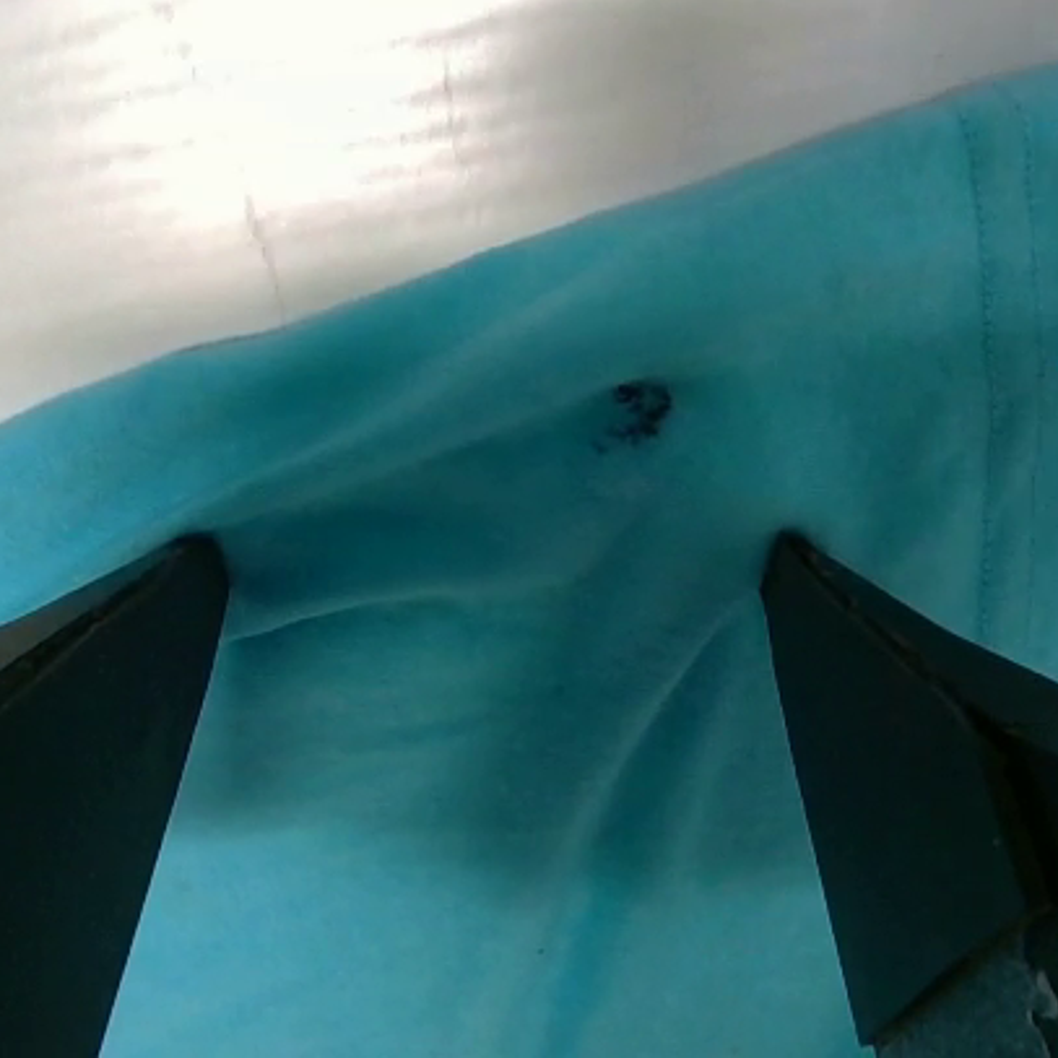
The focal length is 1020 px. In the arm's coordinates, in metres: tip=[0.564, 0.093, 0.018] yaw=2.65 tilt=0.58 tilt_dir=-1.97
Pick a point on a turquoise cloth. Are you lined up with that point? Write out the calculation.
Turquoise cloth: at (487, 822)
Going straight down, the gripper lands at: (493, 563)
Error right in the picture: about -0.001 m
Error up in the picture: about -0.044 m
Picture right, in the arm's axes = (cos(yaw), sin(yaw)) = (cos(2.65), sin(2.65)) = (-0.882, 0.472)
Picture up, in the arm's axes = (-sin(yaw), cos(yaw)) = (-0.472, -0.882)
Move = error right * picture right + error up * picture up = -0.001 * (-0.882, 0.472) + (-0.044) * (-0.472, -0.882) = (0.022, 0.038) m
New position = tip + move = (0.564, 0.093) + (0.022, 0.038) = (0.586, 0.131) m
Distance to move = sqrt(0.022^2 + 0.038^2) = 0.044 m
Lined up (within 0.02 m)? 0.044 >= 0.02, so no
